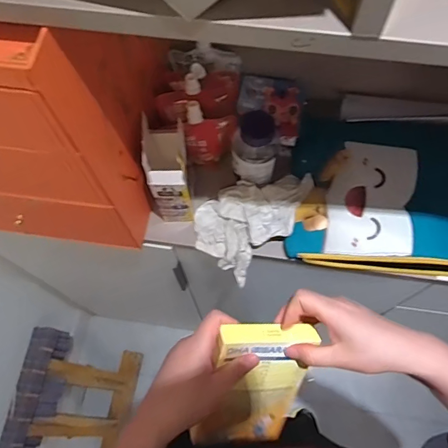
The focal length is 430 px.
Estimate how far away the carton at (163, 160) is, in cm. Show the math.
Edges: (142, 113), (191, 220)
Actual span ~ 16.0 cm
Span in the image = sqrt((191 - 142)**2 + (220 - 113)**2) = 118 px
Depth = focal length * actual span / span in the image = 430 * 16.0 / 118 = 58.3 cm
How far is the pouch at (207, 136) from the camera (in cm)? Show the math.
Edges: (198, 102), (198, 164)
Actual span ~ 8.8 cm
Span in the image = 164 - 102 = 62 px
Depth = focal length * actual span / span in the image = 430 * 8.8 / 62 = 61.0 cm
